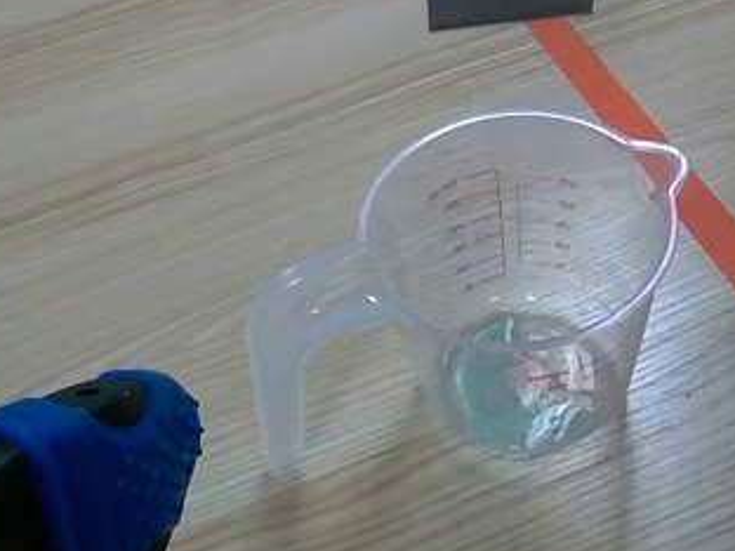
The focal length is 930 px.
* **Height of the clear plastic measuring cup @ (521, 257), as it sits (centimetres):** 9
